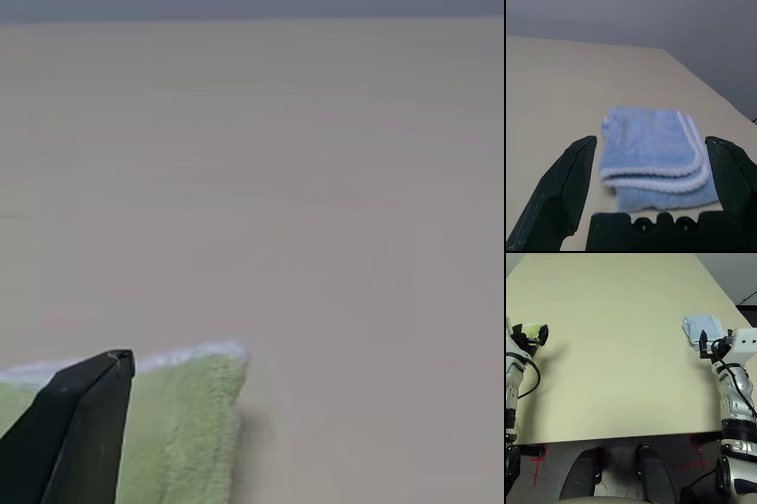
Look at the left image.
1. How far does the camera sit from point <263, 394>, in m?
0.266 m
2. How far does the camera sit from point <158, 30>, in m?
0.891 m
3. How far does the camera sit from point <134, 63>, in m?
0.736 m
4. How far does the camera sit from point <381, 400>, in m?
0.261 m
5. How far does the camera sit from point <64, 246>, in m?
0.377 m
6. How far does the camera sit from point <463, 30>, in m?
0.846 m
